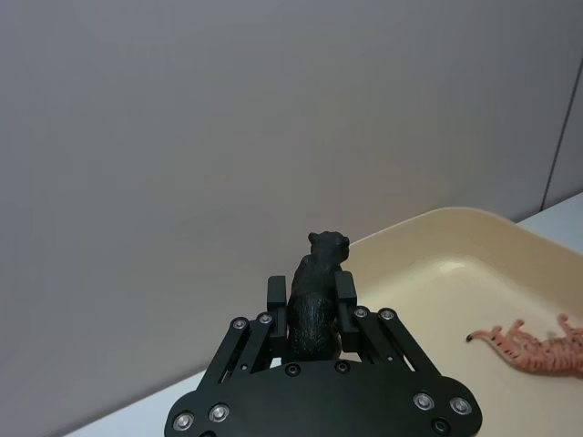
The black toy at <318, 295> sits 16.3 cm from the camera.
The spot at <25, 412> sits 29.2 cm from the camera.
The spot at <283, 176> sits 31.7 cm from the camera.
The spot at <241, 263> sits 33.5 cm from the camera.
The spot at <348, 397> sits 10.9 cm from the camera.
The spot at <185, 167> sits 27.2 cm from the camera.
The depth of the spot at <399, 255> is 42.6 cm.
